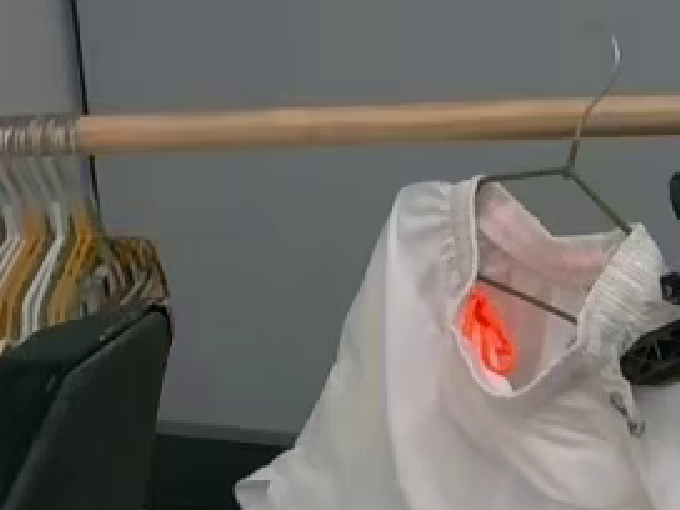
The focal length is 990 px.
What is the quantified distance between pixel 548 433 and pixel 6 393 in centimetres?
50.9

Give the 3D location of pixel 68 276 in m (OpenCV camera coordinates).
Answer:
(-0.180, 0.015, 0.667)

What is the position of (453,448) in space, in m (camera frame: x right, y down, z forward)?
(0.069, 0.117, 0.592)

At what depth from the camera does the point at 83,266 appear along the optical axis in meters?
0.686

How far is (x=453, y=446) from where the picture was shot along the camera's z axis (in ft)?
1.941

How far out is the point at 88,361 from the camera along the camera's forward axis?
8.3 cm

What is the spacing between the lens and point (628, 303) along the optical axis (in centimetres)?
50.4

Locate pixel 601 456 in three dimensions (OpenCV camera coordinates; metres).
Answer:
(0.146, 0.113, 0.543)

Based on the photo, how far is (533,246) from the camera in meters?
0.586

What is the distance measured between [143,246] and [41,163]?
0.436ft

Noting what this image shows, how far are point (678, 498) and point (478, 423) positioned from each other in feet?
0.412

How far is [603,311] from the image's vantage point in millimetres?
509

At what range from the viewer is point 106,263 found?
759mm

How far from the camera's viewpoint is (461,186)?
1.987 feet

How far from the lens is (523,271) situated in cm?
58.9

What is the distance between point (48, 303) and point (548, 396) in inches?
12.75
